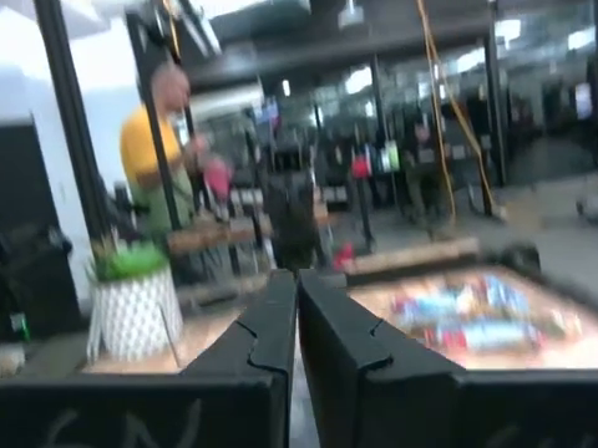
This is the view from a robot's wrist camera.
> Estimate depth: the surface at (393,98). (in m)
4.80 metres from the camera.
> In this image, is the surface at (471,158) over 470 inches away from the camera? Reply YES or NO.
NO
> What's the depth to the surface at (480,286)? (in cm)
Roughly 64 centimetres from the viewpoint.
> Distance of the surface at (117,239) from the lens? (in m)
It's roughly 0.70 metres from the lens.
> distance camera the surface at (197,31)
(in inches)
Close to 164 inches.
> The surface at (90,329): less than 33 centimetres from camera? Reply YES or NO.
NO
